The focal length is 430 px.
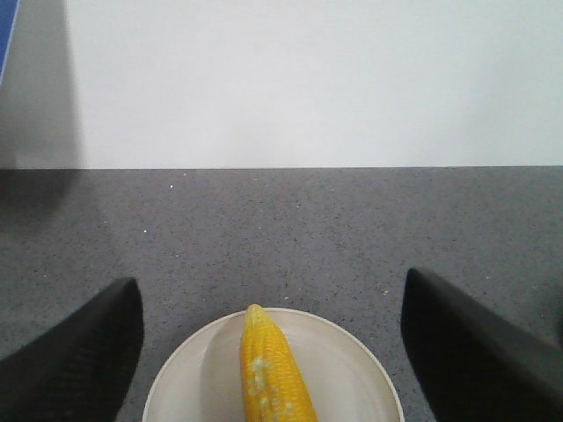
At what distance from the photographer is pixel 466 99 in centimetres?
63.5

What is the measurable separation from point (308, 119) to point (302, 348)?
0.36 m

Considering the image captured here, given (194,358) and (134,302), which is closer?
(134,302)

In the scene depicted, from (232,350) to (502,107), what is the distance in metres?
0.53

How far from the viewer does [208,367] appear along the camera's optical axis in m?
0.37

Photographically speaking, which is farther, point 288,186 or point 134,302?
point 288,186

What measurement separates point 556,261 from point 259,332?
363mm

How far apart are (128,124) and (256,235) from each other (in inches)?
10.45

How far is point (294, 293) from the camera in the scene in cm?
46.2

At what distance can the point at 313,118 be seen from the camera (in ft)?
2.12

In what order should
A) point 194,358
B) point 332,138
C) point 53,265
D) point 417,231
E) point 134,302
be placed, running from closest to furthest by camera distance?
point 134,302 → point 194,358 → point 53,265 → point 417,231 → point 332,138

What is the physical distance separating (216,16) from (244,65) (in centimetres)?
7.2

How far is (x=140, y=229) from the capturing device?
0.56 meters

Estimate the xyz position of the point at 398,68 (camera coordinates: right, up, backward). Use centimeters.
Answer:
(18.0, 17.5, -60.4)

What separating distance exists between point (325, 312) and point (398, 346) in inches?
2.94

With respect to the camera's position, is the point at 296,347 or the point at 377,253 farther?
the point at 377,253

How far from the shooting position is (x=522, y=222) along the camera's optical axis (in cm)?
55.9

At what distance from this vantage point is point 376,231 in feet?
1.81

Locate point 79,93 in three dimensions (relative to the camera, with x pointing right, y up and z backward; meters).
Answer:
(-0.268, 0.142, -0.614)

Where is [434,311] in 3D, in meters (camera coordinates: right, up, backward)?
(0.038, -0.027, -0.100)

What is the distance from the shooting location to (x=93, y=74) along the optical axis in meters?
0.60

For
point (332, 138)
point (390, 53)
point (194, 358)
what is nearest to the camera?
point (194, 358)

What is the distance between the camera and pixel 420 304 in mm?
107
